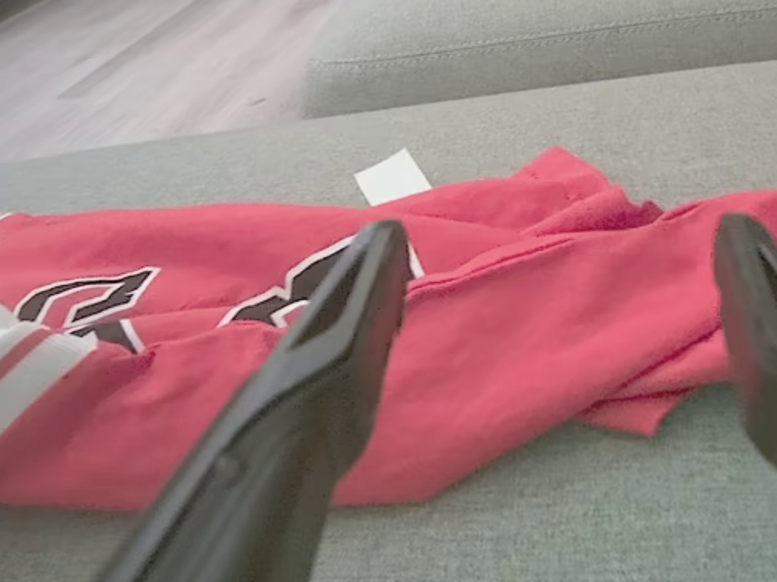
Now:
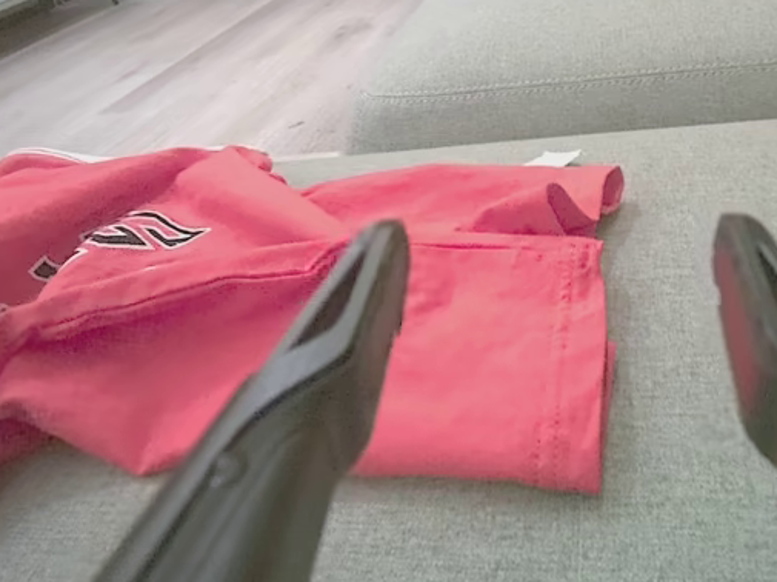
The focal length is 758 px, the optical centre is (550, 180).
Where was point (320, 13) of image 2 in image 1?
out of view
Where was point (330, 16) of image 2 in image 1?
out of view
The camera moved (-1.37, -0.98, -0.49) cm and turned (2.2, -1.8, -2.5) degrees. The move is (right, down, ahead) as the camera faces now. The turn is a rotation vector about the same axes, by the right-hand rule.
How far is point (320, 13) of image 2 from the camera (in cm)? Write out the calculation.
Same point in image 1: out of view, so can't triangulate
Depth ≈ 237.8 cm
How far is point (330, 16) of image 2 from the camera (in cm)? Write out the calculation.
Same point in image 1: out of view, so can't triangulate
Depth ≈ 232.5 cm
